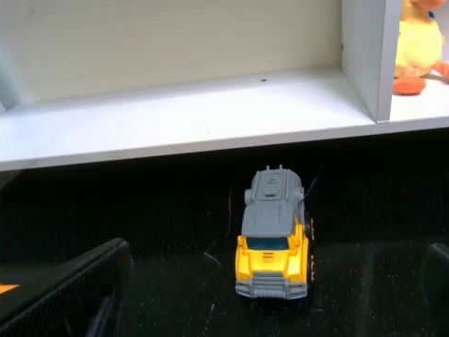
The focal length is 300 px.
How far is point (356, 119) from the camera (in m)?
0.309
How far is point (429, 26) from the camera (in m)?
0.337
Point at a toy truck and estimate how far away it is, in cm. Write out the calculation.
Pixel: (274, 252)
Endpoints: (274, 169), (274, 298)
Size in the image = 298 - 169 = 129 px
Real size: about 10.6 cm
Depth = focal length * real size / size in the image = 300 * 10.6 / 129 = 24.7 cm
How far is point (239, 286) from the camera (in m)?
0.239
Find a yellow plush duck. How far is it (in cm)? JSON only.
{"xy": [421, 40], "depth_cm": 33.2}
